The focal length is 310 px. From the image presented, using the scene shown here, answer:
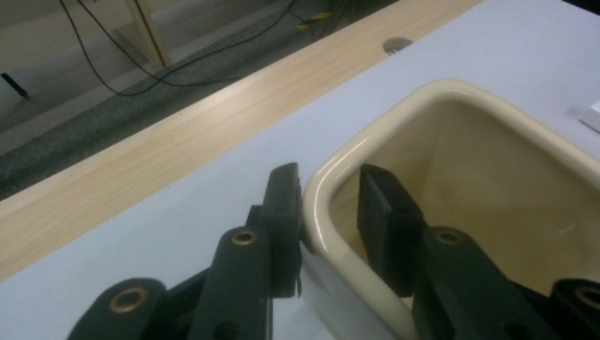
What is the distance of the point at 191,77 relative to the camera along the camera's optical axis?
1359 millimetres

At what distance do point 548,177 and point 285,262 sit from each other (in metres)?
0.077

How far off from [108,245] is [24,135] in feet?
4.313

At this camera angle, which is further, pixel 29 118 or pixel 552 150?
pixel 29 118

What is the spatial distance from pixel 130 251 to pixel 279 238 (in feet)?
0.717

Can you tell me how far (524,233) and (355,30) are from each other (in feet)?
1.358

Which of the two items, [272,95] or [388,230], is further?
[272,95]

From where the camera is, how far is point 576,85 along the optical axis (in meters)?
0.351

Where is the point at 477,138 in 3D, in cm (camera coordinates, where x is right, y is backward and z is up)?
(5.6, -9.5, 1.0)

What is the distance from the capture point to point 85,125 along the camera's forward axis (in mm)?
1201

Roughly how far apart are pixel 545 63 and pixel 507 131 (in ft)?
1.299

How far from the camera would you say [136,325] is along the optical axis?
0.051 metres

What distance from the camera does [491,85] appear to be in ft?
1.151

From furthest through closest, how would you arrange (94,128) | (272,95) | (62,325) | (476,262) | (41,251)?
(94,128)
(272,95)
(41,251)
(62,325)
(476,262)

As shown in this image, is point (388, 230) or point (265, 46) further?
point (265, 46)

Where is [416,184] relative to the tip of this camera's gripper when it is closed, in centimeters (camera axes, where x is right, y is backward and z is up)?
(4.7, -3.8, -0.1)

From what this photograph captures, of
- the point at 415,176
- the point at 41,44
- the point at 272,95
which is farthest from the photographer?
the point at 41,44

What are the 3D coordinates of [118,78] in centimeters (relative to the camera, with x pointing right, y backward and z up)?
(-80.2, -134.9, 40.3)

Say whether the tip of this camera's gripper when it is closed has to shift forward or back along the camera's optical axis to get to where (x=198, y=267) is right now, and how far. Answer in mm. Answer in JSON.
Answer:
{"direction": "forward", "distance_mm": 123}

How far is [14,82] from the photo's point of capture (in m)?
1.307

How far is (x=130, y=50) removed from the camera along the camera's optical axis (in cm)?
145.9

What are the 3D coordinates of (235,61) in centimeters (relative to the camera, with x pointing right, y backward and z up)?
(-29.5, -142.3, 50.2)

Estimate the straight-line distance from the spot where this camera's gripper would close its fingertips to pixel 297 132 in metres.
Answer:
0.203

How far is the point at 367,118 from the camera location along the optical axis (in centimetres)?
32.1

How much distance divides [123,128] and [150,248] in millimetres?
1127

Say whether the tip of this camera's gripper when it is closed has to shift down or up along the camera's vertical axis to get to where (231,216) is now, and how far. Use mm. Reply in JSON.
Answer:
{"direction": "down", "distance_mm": 33}

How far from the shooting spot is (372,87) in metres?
0.348
